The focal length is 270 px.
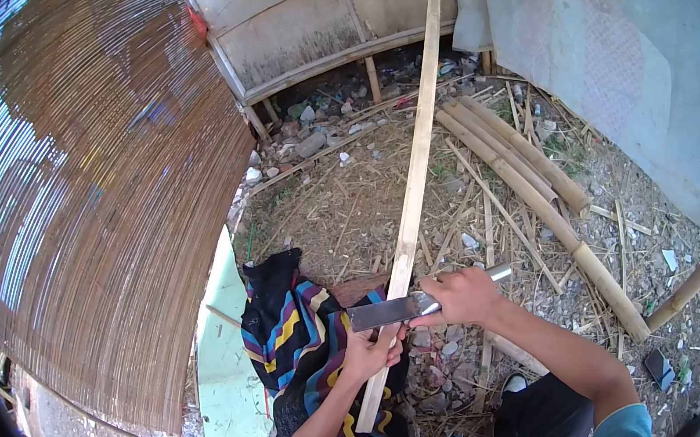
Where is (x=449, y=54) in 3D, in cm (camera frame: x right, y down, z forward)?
(94.2, -155.0, 209.5)

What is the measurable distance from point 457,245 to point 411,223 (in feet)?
2.448

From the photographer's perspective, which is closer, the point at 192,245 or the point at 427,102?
the point at 427,102

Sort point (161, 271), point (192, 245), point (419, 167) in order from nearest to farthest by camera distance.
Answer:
point (419, 167)
point (161, 271)
point (192, 245)

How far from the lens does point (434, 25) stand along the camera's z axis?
40.9 cm

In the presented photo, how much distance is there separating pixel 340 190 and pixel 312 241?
337 mm

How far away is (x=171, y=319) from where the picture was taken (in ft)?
3.482

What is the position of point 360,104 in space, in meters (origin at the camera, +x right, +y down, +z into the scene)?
(0.080, -0.968, 2.148)

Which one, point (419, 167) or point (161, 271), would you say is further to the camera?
point (161, 271)

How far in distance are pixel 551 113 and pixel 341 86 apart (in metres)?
2.053

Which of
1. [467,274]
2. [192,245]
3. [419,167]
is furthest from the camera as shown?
[192,245]

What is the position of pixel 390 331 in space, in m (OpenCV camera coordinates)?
(0.056, 0.162, 0.357)

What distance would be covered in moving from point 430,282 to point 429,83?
0.322m

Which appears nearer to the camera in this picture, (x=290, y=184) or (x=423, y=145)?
(x=423, y=145)

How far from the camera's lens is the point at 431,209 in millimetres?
1181

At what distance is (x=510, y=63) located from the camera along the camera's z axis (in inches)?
37.34

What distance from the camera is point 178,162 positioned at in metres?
1.207

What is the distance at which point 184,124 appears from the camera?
4.093 ft

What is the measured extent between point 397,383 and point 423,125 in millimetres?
706

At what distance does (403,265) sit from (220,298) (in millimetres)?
1234

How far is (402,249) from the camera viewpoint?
373 millimetres

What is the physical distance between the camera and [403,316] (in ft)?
1.152

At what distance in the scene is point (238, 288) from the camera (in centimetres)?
127.1
